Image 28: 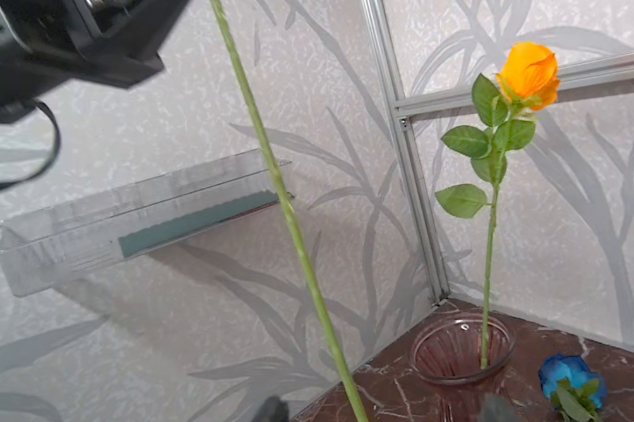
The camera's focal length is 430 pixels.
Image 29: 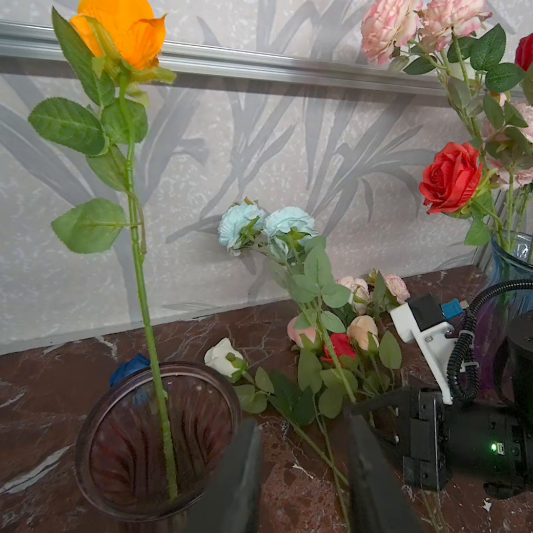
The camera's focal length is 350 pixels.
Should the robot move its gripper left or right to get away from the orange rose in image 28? Left.
